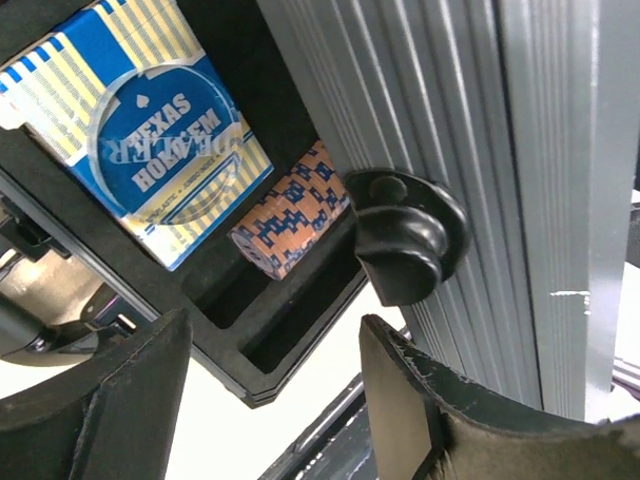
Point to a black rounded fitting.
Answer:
(404, 237)

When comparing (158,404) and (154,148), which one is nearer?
(158,404)

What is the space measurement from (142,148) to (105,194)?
0.021 m

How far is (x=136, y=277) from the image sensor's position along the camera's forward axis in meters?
0.183

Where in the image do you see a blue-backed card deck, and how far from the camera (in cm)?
[130,126], 15.5 cm

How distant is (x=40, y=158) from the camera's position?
0.148 meters

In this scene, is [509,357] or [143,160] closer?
[509,357]

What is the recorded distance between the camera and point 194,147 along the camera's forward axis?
17.3 centimetres

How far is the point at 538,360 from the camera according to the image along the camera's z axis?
0.136 m

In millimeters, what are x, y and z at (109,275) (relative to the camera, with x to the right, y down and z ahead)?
(-84, 14, 175)

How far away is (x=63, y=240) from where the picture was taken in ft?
0.525

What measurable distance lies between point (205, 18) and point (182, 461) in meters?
0.274

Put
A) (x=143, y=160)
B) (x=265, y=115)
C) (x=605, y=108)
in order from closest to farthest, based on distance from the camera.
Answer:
(x=605, y=108) → (x=143, y=160) → (x=265, y=115)

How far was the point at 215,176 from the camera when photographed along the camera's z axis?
0.601ft

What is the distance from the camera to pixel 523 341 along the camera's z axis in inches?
5.17

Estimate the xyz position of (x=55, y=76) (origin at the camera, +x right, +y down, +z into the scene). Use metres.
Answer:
(-0.082, -0.051, 0.136)

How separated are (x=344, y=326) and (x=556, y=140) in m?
0.319

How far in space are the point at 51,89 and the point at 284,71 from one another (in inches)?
3.95

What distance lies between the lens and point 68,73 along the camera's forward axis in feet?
0.455
